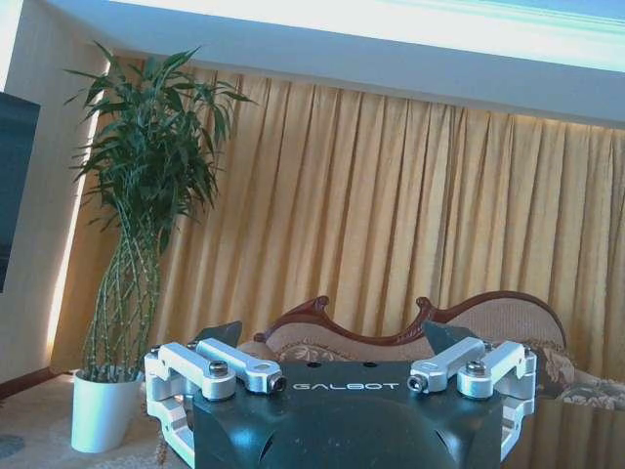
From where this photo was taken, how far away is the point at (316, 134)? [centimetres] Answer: 272.3 centimetres
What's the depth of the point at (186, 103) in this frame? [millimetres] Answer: 2542 millimetres
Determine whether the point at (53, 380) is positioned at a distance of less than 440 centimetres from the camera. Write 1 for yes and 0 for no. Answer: 1
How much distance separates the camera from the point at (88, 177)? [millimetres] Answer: 2533 millimetres
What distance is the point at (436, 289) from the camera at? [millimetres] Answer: 2612 millimetres
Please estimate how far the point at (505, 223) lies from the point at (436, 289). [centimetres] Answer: 68.6 centimetres
